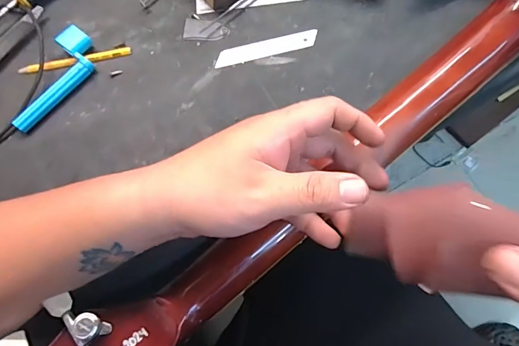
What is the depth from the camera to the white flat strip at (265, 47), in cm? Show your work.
Opposite edges: (215, 61), (316, 37)
True size across the line of sight: about 10.4 cm
Size in pixels = sqrt((316 - 215)^2 + (61 - 37)^2) = 104 px
Focal length: about 380 px
Distance from the camera = focal length * true size / size in pixels = 380 * 10.4 / 104 = 38.0 cm
